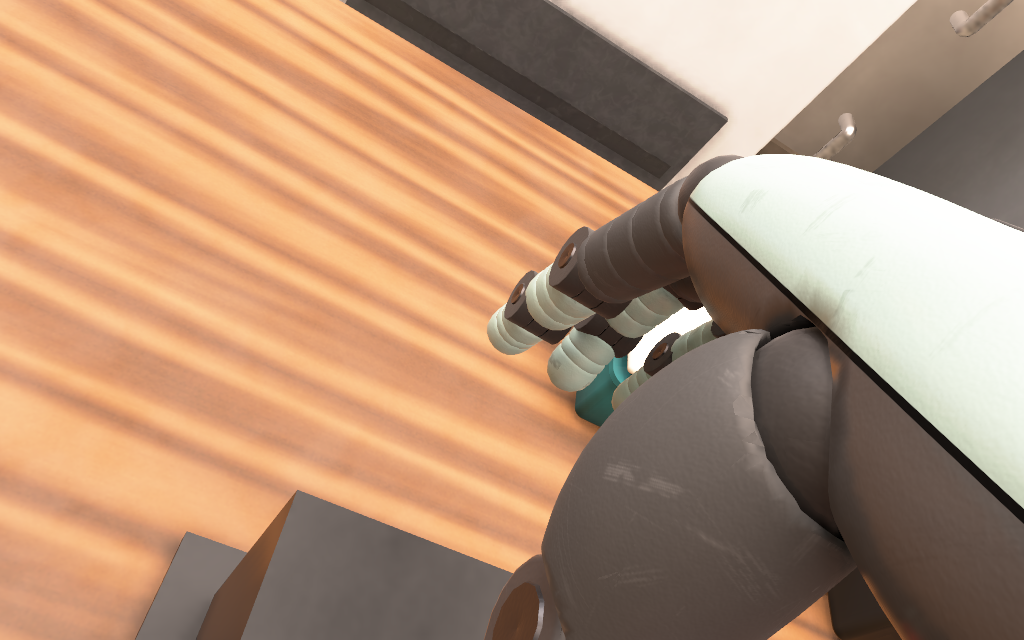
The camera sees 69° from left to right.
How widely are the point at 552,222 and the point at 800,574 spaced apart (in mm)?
498

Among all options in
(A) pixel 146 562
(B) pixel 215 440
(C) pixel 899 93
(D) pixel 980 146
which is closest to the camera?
(A) pixel 146 562

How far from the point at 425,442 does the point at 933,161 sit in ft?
7.584

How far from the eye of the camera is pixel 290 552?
0.688 ft

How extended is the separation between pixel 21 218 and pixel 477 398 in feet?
0.805

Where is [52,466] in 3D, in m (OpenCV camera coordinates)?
(-0.186, 0.059, 0.301)

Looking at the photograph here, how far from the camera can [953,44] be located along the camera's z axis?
2.638 meters

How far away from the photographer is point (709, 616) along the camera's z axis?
0.078 meters

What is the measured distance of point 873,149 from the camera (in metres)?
2.980

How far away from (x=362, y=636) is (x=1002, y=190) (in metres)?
2.232

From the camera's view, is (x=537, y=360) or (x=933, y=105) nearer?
(x=537, y=360)

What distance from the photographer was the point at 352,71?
1.771ft

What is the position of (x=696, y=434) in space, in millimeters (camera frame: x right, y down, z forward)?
(19, 12, 76)

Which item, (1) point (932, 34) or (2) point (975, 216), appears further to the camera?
(1) point (932, 34)

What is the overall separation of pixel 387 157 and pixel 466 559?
0.337m

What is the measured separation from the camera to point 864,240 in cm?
7.8

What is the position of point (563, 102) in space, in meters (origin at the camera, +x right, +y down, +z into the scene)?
(0.133, -0.563, 1.923)

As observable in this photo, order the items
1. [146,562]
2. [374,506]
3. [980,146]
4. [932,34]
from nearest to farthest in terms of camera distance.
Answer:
[146,562] < [374,506] < [980,146] < [932,34]

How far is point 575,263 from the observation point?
0.160 m

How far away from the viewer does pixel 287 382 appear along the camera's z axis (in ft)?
1.231

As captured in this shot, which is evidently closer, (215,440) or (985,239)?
(985,239)

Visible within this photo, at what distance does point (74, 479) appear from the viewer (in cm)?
30.2
